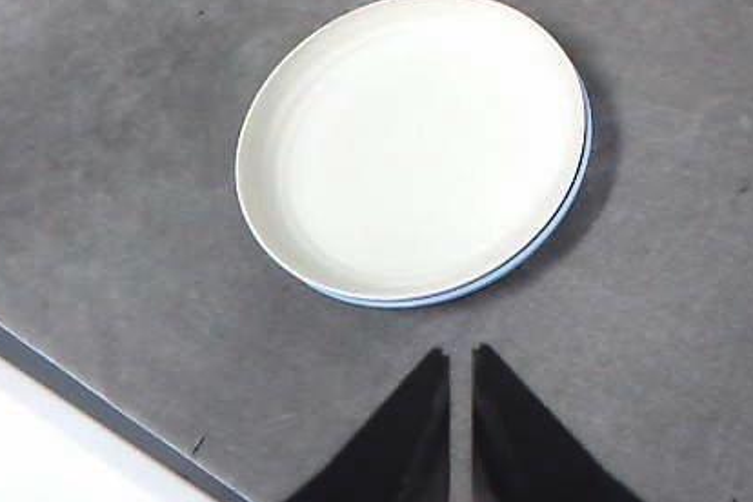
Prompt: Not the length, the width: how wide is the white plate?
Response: ~198 millimetres

